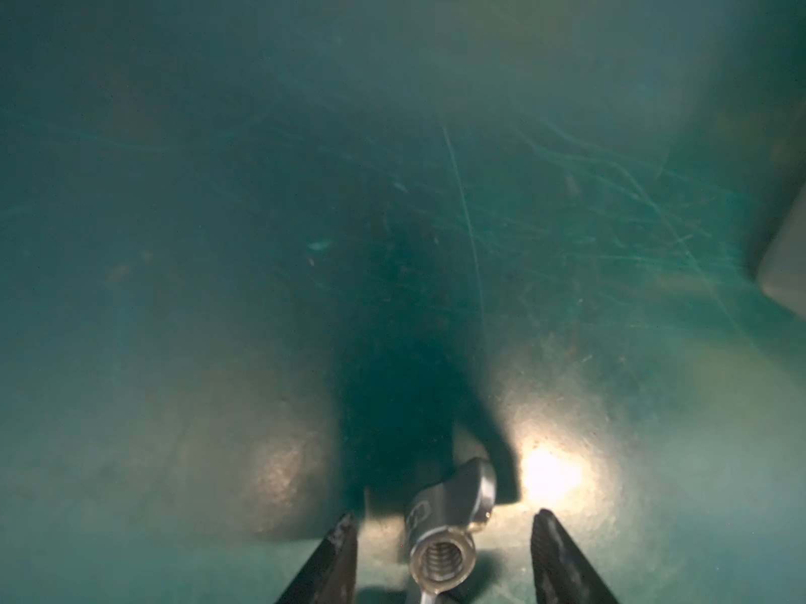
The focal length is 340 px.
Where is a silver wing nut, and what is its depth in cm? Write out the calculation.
Pixel: (441, 551)
Endpoints: (406, 514), (473, 537)
Size in the image = √((473 − 406)² + (537 − 514)²) = 71 px
Real size ≈ 2.0 cm
Depth = focal length × real size ÷ size in the image = 340 × 2.0 ÷ 71 = 9.6 cm
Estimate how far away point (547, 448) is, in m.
0.099
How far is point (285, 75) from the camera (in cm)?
7.2
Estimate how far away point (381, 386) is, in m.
0.090
